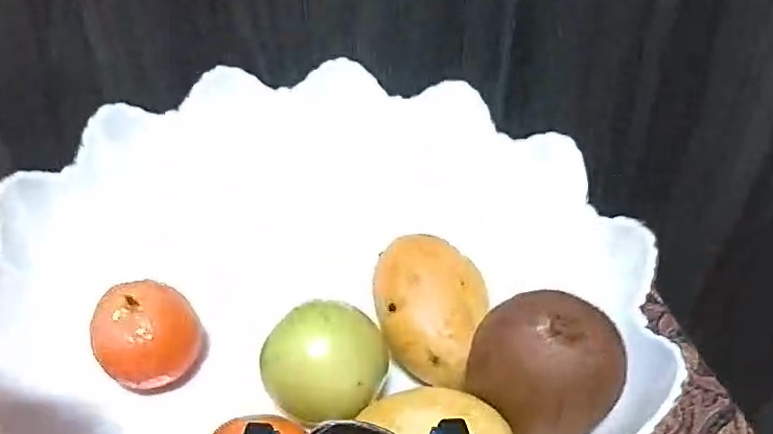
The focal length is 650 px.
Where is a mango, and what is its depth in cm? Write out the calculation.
Position in the image: (432, 304)
Endpoints: (405, 373), (446, 241)
Apparent size = sqrt((446 - 405)^2 + (373 - 241)^2) = 138 px
True size: about 5.9 cm
Depth = focal length * true size / apparent size = 650 * 5.9 / 138 = 27.8 cm
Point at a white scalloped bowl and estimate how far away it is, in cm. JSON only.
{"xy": [301, 148], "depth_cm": 32.2}
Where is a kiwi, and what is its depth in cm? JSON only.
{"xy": [545, 369], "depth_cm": 19.3}
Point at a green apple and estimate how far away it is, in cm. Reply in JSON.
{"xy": [324, 360], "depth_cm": 22.6}
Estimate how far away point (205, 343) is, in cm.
28.0
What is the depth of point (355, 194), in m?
0.318
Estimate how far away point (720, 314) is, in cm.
36.5
